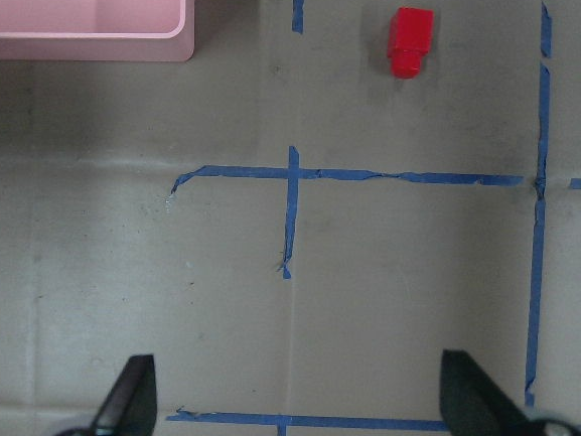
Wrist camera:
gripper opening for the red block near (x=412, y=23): 3.7 centimeters
